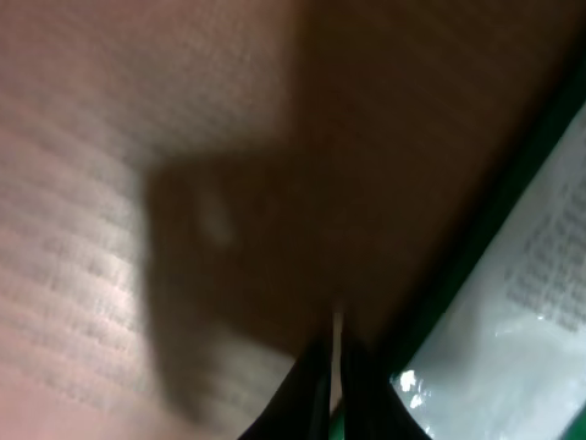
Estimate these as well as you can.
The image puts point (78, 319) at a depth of 3.5 inches.
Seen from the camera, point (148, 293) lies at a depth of 3.5 inches.
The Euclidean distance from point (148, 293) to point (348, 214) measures 1.8 inches.
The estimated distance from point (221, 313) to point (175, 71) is 2.0 inches.
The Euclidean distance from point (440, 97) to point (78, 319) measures 3.6 inches.
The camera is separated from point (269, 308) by 3.6 inches.
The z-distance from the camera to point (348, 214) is 3.4 inches.
